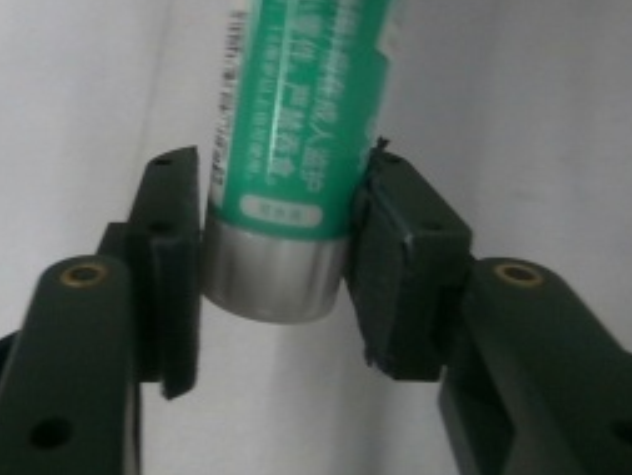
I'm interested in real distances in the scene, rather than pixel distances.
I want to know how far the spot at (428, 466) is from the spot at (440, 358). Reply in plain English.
The direct distance between the spot at (428, 466) and the spot at (440, 358) works out to 2.0 inches.
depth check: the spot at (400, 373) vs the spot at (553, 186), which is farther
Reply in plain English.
Seen from the camera, of the spot at (400, 373) and the spot at (553, 186) the further one is the spot at (553, 186).
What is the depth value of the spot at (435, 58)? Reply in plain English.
The camera is separated from the spot at (435, 58) by 5.6 inches.
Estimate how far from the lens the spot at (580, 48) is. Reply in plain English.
From the lens, the spot at (580, 48) is about 5.3 inches away.
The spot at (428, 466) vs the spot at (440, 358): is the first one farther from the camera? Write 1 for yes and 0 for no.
1
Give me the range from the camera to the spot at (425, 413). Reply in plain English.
The spot at (425, 413) is at a depth of 5.0 inches.
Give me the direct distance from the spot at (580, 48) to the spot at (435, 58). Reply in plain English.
The spot at (580, 48) and the spot at (435, 58) are 1.2 inches apart.
